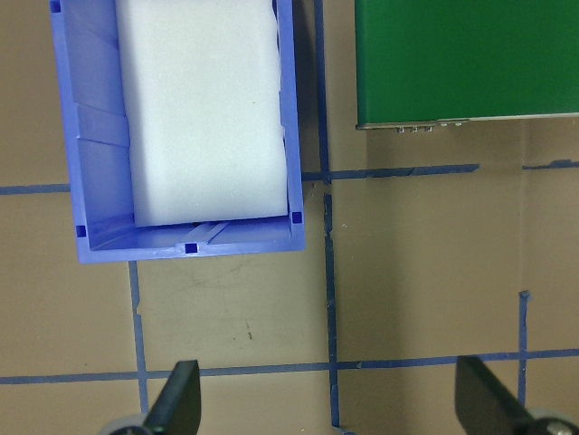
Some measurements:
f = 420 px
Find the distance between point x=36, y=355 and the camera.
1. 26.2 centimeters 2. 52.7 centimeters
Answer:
2.
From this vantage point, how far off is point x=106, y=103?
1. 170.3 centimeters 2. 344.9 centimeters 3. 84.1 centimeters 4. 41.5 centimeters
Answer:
4.
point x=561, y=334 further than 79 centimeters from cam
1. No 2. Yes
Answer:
1.
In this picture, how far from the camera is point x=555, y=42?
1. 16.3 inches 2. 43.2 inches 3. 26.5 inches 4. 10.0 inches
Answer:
1.
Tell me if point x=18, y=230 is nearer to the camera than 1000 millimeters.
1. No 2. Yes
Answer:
2.
